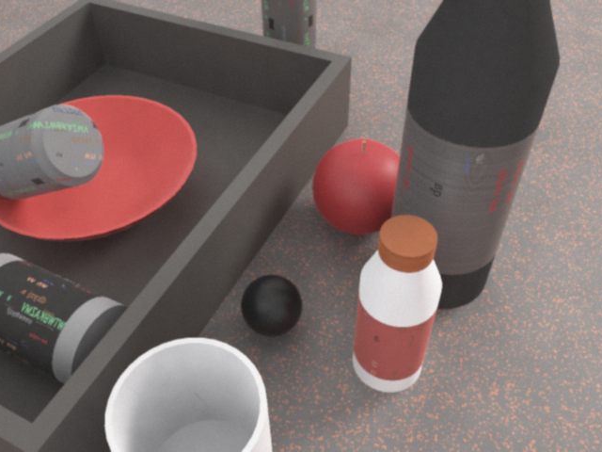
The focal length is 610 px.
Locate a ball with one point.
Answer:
[271,305]

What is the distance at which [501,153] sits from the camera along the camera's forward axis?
343mm

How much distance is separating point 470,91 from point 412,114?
0.154 ft

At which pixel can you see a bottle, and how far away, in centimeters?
(397,305), 33.7 centimeters

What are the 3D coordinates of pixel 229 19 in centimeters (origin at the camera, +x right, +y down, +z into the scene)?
(-8.7, -25.2, 74.4)

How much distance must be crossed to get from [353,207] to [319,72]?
16.1 centimetres

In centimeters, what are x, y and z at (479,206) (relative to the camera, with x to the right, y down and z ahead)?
(10.7, -1.2, 37.1)

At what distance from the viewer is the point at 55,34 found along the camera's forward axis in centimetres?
59.6

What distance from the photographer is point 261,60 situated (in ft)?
1.881

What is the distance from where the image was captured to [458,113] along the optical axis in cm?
32.7

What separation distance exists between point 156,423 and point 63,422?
0.197ft

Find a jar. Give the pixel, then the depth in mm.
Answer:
(38, 154), 420 mm

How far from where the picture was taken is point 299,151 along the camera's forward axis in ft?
1.636

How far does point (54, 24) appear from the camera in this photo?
59.3 centimetres

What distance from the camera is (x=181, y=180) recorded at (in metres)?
0.500

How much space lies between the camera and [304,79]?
0.565 m

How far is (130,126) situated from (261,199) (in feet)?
0.609
